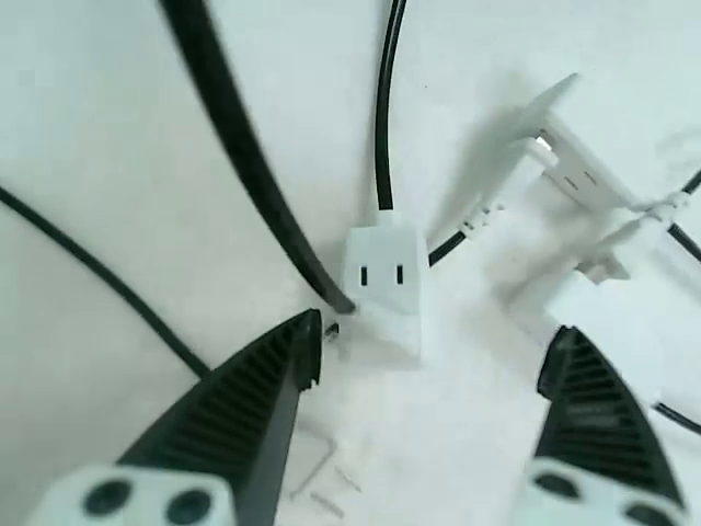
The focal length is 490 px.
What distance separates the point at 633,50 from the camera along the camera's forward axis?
0.202m

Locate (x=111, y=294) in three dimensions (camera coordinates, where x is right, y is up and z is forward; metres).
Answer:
(-0.090, -0.011, 0.179)

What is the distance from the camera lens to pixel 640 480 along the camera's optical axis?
0.078 m

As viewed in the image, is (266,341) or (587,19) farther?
(587,19)

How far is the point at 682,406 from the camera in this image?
0.635ft

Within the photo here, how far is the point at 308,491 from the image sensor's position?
0.179 m

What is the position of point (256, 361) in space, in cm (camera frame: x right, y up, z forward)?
(-2.3, -2.1, 10.6)

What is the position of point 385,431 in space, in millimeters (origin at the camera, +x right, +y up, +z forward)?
(8, -62, 183)

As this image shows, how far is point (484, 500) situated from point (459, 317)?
0.224ft

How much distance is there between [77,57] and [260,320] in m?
0.119

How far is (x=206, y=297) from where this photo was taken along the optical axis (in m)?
0.181

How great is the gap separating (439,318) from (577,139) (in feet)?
0.256

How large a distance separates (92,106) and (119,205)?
0.125ft

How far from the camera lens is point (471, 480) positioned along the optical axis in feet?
0.607

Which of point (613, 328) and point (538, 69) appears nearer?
point (613, 328)

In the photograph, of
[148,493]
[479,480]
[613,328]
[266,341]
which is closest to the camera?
[148,493]

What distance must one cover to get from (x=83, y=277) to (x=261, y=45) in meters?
0.108

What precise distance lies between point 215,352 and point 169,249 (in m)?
0.041

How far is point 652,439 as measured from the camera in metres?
0.086

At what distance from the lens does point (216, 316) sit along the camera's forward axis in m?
0.181

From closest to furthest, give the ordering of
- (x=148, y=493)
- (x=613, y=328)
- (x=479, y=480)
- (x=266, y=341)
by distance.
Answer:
(x=148, y=493)
(x=266, y=341)
(x=613, y=328)
(x=479, y=480)

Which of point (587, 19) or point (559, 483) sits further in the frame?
point (587, 19)

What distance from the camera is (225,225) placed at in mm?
184
